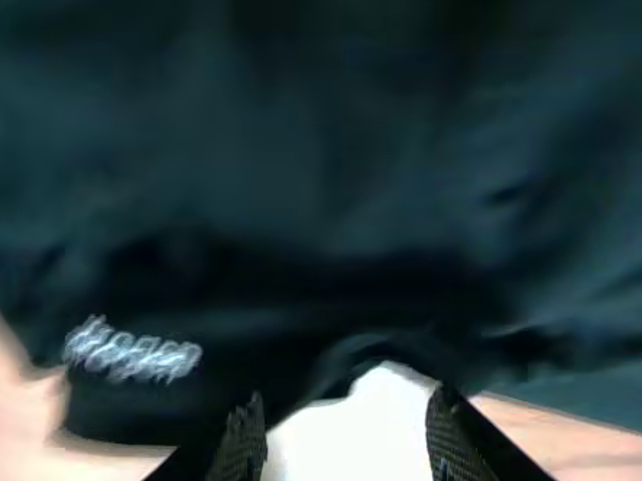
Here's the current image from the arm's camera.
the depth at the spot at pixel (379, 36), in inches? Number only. 5.0
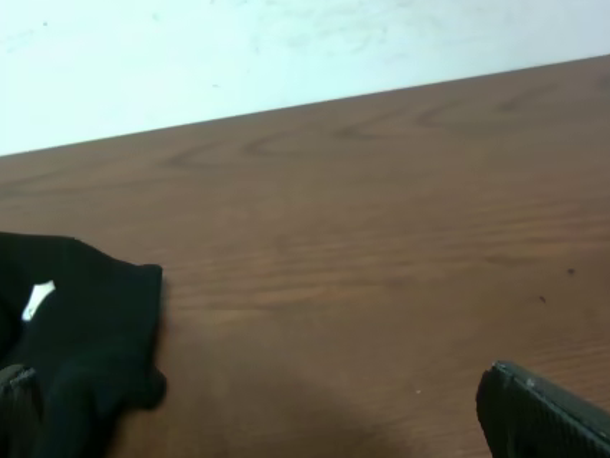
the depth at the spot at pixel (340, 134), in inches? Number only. 21.4
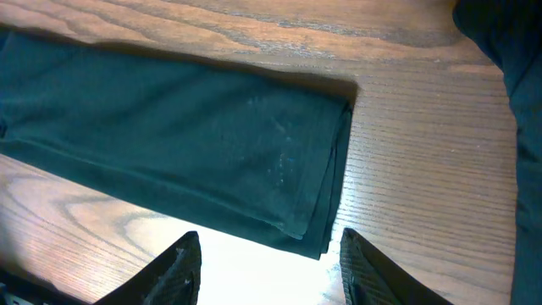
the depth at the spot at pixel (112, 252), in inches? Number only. 14.2
